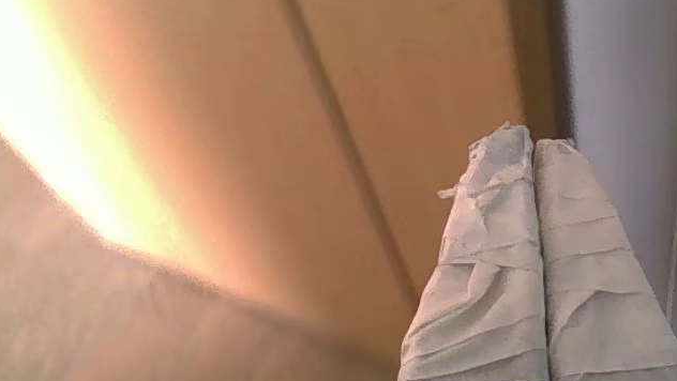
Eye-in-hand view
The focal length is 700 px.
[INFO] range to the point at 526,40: 361 mm
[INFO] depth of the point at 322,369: 929 mm
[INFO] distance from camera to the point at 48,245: 1247 mm
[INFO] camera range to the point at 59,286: 1172 mm
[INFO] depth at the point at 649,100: 451 mm
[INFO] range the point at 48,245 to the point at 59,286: 105 mm
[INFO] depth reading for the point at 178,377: 988 mm
